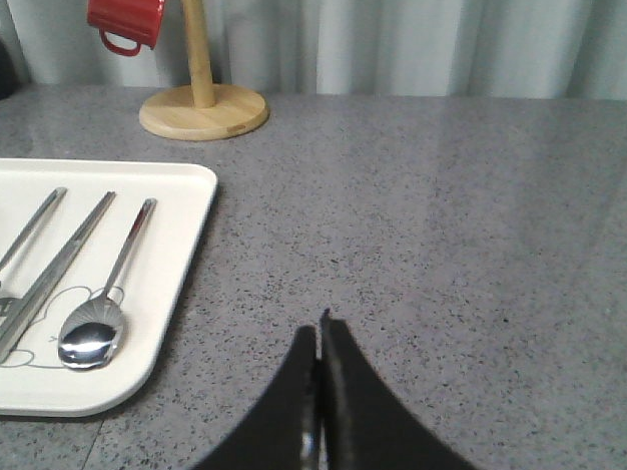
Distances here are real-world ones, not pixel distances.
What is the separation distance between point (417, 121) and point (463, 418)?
1.322 ft

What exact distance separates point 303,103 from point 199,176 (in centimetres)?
22.5

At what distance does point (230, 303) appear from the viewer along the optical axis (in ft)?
1.11

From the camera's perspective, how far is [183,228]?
0.40 meters

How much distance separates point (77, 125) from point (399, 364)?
1.508 feet

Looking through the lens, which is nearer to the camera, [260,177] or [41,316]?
[41,316]

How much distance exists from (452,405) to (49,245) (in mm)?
312

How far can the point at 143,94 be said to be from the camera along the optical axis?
2.103ft

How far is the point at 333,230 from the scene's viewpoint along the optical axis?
40.8 centimetres

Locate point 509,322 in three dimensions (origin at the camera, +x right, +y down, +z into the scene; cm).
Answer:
(12.9, 5.8, 32.9)

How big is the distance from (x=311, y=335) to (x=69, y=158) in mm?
470

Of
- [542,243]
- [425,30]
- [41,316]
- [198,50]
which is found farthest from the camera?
[425,30]

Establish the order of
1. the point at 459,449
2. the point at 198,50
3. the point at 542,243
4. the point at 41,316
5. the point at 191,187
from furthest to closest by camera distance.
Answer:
the point at 198,50
the point at 191,187
the point at 542,243
the point at 41,316
the point at 459,449

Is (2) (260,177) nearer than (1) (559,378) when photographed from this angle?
No

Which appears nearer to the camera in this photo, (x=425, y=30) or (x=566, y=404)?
(x=566, y=404)

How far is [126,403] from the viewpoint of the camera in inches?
10.83

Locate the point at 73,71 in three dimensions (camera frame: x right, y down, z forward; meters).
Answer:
(-0.324, -0.221, 0.668)

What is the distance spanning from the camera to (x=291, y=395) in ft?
0.27

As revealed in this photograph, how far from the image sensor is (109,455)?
250 mm

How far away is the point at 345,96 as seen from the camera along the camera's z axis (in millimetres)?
652

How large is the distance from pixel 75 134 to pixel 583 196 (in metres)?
0.52

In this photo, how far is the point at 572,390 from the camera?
287 mm

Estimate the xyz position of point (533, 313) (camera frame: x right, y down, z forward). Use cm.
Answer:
(14.9, 5.3, 33.7)
